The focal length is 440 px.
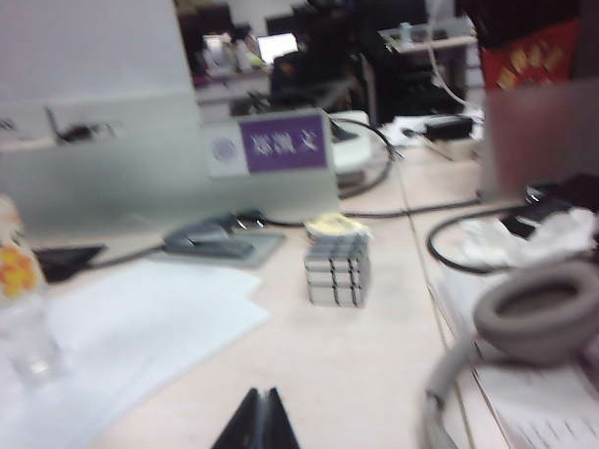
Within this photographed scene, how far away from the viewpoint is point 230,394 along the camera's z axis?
1.232 ft

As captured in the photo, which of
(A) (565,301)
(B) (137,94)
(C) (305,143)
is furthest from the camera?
(B) (137,94)

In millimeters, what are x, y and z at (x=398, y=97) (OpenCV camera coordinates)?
(743, -960, 3338)

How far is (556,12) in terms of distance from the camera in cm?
65.5

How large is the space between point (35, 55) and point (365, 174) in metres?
0.655

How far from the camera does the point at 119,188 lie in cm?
71.7

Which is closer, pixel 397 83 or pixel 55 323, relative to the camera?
pixel 55 323

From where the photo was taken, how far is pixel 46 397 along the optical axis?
1.332 feet

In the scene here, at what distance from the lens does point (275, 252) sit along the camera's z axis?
608mm

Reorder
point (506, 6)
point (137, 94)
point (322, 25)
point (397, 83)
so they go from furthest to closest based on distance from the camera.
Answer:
point (397, 83), point (322, 25), point (137, 94), point (506, 6)

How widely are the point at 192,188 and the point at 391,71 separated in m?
2.909

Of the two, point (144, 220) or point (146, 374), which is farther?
point (144, 220)

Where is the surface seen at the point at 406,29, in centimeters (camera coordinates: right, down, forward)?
(99.4, -180.3, 410.6)

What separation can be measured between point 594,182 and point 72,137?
2.820ft

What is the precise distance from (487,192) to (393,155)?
0.921 ft

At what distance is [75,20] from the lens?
77.0cm

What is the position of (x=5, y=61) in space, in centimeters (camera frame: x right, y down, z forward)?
(-56.6, -31.5, 85.9)

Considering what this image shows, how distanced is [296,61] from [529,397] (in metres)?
2.601

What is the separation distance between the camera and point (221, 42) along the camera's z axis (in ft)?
13.835

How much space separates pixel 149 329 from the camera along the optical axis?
0.482 m

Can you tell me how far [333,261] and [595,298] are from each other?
22.1cm

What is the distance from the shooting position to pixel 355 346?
1.337 ft

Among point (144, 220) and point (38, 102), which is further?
point (38, 102)
